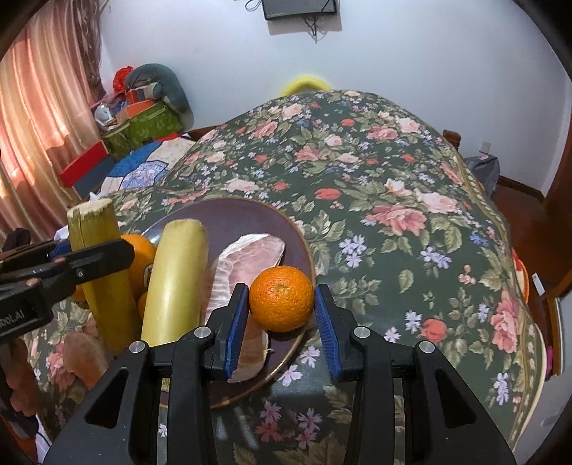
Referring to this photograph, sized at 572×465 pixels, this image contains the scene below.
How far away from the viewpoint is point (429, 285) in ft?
0.447

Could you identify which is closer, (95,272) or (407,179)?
(95,272)

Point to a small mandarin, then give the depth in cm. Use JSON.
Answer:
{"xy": [282, 298], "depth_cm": 10.6}

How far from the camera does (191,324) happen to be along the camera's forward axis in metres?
0.107

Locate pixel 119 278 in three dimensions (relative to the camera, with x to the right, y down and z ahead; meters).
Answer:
(-0.101, 0.026, 0.112)

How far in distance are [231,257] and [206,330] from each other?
0.280ft

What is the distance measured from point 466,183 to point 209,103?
1571 mm

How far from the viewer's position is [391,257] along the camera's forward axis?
0.157m

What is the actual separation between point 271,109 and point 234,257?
0.449 meters

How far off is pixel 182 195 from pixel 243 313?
0.257 metres

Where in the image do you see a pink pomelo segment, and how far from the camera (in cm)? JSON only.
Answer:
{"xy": [247, 258], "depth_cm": 15.7}

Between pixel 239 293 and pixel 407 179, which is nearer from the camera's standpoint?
pixel 239 293

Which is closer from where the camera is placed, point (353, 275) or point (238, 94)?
point (353, 275)

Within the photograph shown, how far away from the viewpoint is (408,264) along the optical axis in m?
0.150

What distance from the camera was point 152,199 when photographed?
0.918 ft

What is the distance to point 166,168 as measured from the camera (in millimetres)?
772

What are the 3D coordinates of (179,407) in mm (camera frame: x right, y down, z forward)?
(-26, 44, 40)

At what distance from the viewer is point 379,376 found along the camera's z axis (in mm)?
52

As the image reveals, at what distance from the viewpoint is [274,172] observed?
0.350 metres
